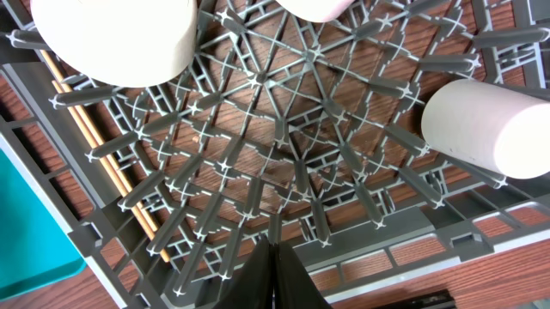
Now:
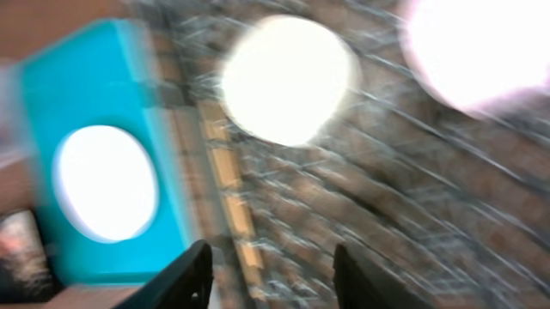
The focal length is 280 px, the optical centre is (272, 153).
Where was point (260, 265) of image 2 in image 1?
[157, 227]
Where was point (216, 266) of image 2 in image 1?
[94, 241]
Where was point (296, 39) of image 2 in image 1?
out of view
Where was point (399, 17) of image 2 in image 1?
out of view
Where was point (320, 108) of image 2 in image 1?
[146, 32]
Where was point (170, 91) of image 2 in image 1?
out of view
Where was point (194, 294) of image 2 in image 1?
on the gripper
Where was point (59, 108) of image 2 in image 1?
out of view
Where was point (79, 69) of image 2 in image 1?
out of view
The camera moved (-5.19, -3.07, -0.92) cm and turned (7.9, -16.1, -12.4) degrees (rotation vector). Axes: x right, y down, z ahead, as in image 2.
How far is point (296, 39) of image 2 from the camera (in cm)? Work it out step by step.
Same point in image 1: out of view, so can't triangulate
Depth by eye ≈ 23.6 cm
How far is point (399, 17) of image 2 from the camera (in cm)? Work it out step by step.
Same point in image 1: out of view, so can't triangulate
Depth by eye ≈ 28.2 cm
